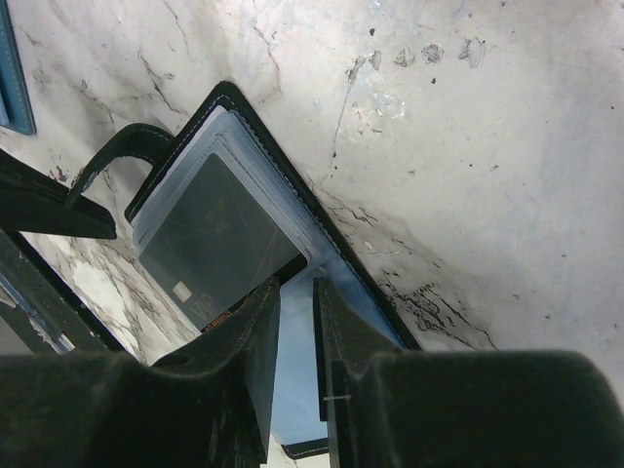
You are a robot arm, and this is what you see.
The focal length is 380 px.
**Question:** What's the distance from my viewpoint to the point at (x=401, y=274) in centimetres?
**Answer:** approximately 13.7cm

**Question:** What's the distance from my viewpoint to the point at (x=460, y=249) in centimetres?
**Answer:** approximately 12.3cm

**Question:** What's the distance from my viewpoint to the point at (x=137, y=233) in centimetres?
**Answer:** approximately 18.2cm

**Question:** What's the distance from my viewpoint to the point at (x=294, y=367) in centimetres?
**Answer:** approximately 17.1cm

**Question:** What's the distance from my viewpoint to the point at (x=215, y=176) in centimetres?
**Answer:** approximately 14.3cm

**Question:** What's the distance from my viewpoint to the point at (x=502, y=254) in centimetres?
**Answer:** approximately 11.7cm

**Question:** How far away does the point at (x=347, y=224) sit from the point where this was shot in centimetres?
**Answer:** approximately 14.0cm

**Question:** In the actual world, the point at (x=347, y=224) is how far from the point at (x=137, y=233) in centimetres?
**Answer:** approximately 10.6cm

